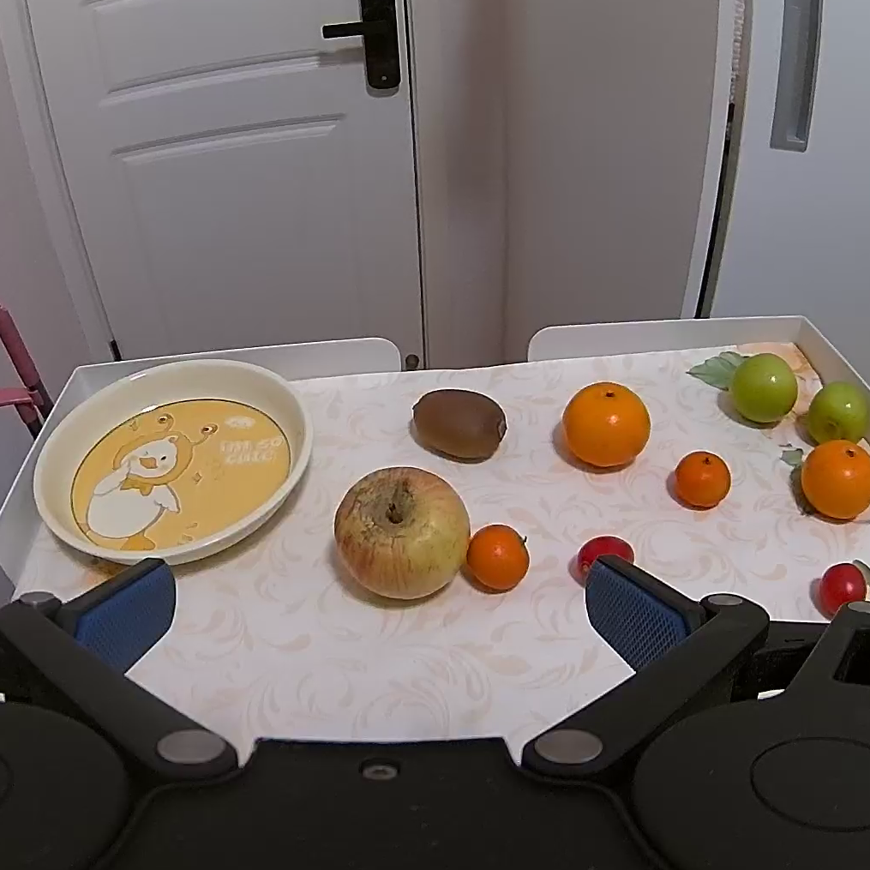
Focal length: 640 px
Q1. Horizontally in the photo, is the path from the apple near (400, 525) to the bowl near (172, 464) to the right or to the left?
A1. left

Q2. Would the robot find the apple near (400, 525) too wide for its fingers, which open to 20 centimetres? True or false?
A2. false

